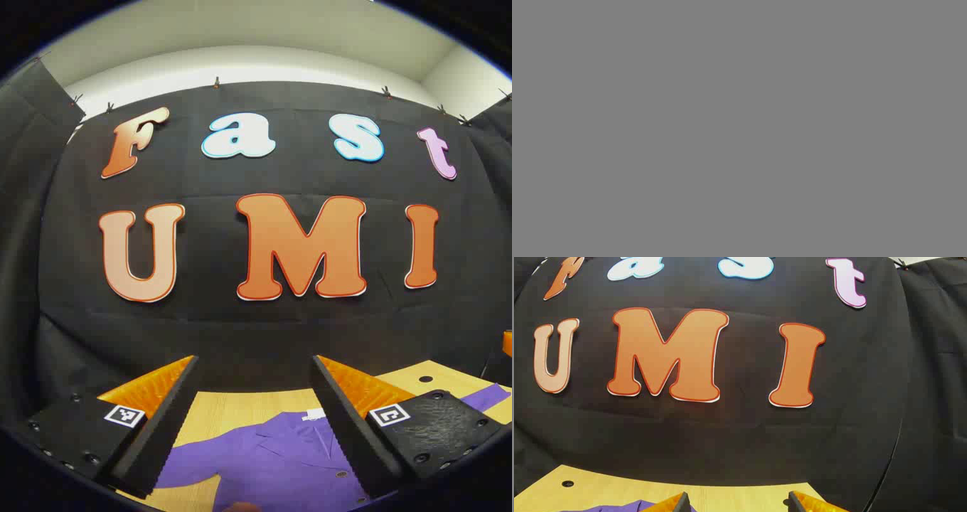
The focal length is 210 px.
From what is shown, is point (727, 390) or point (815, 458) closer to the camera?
point (727, 390)

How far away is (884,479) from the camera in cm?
70.3

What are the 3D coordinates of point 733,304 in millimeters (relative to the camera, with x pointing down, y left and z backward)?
(-269, 21, -565)

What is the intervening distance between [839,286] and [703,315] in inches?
19.89

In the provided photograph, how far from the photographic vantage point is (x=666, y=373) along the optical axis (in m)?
0.572

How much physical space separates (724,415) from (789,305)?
1.452 ft

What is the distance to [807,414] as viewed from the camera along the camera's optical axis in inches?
26.12

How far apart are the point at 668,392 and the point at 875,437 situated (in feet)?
2.774

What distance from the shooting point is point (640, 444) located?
2.011 ft

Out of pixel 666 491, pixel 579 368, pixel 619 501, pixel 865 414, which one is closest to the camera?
pixel 619 501

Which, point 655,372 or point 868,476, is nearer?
point 655,372

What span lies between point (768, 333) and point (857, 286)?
1.524 ft

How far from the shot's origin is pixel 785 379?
622 mm

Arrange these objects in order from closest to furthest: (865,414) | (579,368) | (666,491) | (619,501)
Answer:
(619,501), (579,368), (666,491), (865,414)

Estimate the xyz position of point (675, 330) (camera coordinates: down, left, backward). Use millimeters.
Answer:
(-179, 185, -550)

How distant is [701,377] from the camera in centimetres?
58.7

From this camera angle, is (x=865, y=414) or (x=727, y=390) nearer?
(x=727, y=390)

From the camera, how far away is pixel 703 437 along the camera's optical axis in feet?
2.079

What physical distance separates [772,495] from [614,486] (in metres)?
0.589

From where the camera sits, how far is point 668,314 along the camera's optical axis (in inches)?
21.37

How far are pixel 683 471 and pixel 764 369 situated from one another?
0.493 metres

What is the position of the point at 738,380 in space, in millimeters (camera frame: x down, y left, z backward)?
(-12, 5, -605)

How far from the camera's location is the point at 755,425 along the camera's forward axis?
646mm
